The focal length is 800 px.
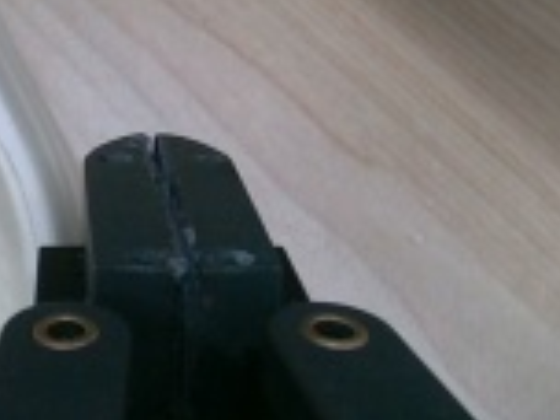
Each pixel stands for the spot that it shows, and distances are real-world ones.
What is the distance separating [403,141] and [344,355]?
102 mm

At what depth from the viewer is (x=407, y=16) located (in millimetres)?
182

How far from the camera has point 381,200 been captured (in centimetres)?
16.5

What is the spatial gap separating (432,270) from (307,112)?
0.040m

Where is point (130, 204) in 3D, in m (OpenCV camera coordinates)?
(-0.017, -0.001, 0.090)

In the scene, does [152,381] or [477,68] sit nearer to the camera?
[152,381]

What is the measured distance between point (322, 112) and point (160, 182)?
0.078m

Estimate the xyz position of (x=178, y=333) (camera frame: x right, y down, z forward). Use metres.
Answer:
(-0.010, 0.012, 0.080)

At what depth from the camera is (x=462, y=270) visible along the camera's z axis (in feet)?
0.530

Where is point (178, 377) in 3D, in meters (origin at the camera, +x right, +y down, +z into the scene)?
(-0.010, 0.017, 0.081)

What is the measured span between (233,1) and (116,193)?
0.320 feet

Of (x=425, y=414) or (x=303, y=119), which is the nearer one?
(x=425, y=414)

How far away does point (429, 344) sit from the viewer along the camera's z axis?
156 mm

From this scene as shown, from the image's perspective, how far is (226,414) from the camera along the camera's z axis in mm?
82

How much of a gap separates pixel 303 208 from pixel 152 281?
0.281 ft

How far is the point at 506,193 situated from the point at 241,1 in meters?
0.067

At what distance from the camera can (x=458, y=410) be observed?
0.068 meters

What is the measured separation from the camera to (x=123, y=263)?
0.079m

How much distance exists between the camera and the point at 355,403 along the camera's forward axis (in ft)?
0.221

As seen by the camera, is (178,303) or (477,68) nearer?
(178,303)

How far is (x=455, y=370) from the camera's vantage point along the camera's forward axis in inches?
6.09
